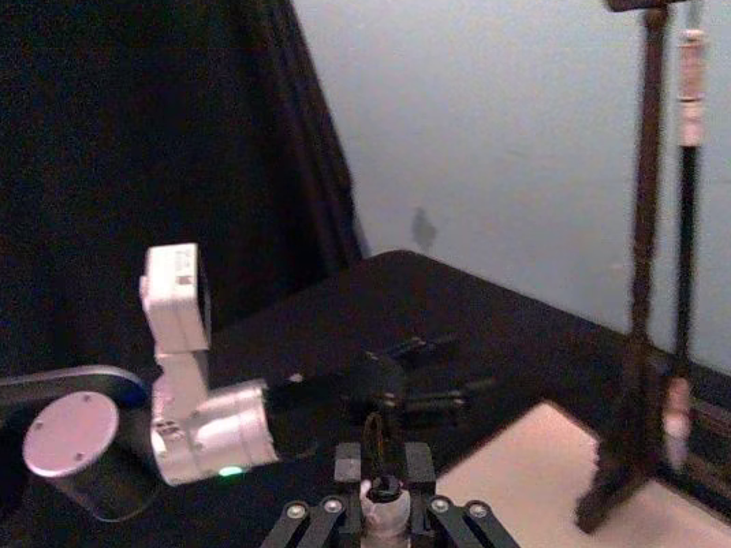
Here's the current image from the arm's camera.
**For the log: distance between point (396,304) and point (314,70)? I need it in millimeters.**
Roughly 414 millimeters.

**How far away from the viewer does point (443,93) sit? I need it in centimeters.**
Roughly 64.7 centimeters.

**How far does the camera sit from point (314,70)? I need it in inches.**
Roughly 34.3 inches.

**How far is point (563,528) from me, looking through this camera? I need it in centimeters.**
Roughly 38.2 centimeters.

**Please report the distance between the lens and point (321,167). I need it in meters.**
Roughly 0.926 meters.

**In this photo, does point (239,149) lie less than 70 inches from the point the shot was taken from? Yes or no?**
Yes.

